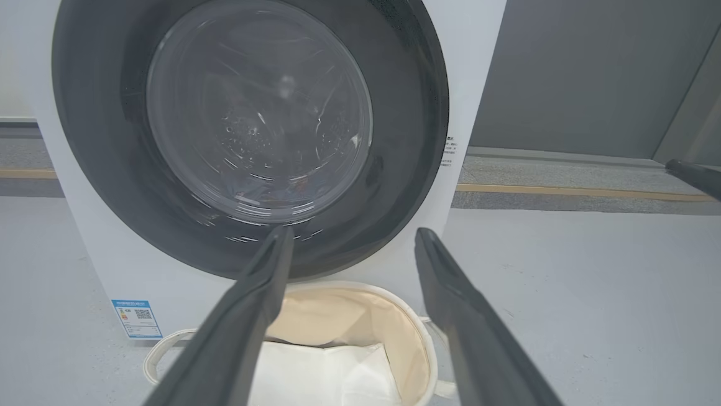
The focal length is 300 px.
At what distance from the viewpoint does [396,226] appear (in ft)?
1.647

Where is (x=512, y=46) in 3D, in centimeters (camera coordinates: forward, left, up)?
(149.3, -73.6, 75.7)

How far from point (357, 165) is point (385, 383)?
0.414 m

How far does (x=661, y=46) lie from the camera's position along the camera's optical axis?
58.31 inches

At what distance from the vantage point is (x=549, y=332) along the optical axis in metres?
0.816

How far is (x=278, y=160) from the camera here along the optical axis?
1.699ft

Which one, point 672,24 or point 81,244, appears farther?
point 672,24

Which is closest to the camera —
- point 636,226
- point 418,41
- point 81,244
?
point 418,41

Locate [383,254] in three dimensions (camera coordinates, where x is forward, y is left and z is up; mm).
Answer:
(588, -44, -102)

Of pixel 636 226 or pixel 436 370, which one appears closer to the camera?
pixel 436 370

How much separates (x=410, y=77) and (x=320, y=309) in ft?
1.468

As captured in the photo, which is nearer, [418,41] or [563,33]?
[418,41]

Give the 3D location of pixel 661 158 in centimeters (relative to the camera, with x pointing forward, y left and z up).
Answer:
(168.6, -174.1, 26.4)

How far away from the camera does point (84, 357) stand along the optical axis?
641 millimetres

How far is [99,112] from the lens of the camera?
1.363 feet

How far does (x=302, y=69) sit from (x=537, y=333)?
0.885m

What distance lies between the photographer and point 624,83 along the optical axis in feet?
5.162

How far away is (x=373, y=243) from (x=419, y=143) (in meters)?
0.180

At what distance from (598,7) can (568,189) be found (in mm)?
865

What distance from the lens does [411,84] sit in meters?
0.409

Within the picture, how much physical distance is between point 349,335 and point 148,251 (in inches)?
16.53

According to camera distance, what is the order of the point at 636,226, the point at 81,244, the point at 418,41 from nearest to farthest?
the point at 418,41 < the point at 81,244 < the point at 636,226

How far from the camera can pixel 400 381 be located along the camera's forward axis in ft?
1.711
